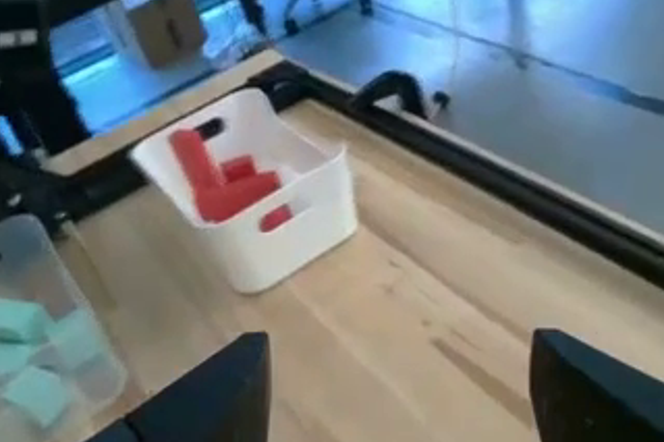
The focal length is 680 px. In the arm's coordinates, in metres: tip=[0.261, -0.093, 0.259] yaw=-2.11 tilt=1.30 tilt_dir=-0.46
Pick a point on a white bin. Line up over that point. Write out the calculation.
White bin: at (256, 254)
Spot straight below the gripper: below the picture
Error right in the picture ≈ -0.142 m
Error up in the picture ≈ 0.344 m
Picture right, in the arm's axes = (cos(yaw), sin(yaw)) = (cos(-2.11), sin(-2.11)) = (-0.513, -0.858)
Picture up, in the arm's axes = (-sin(yaw), cos(yaw)) = (0.858, -0.513)
Move = error right × picture right + error up × picture up = -0.142 × (-0.513, -0.858) + 0.344 × (0.858, -0.513) = (0.368, -0.055) m
New position = tip + move = (0.261, -0.093) + (0.368, -0.055) = (0.629, -0.148) m
Length of the move = √(0.368² + (-0.055)²) = 0.372 m
Lined up to begin with (within 0.02 m)? 0.372 ≥ 0.02, so no
